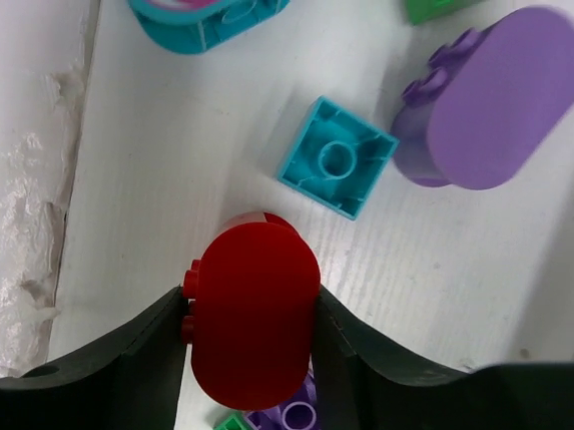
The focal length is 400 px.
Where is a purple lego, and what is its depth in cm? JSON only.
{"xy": [498, 89], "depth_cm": 12.7}
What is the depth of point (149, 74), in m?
0.147
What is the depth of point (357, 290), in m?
0.168
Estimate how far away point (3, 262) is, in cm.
15.2
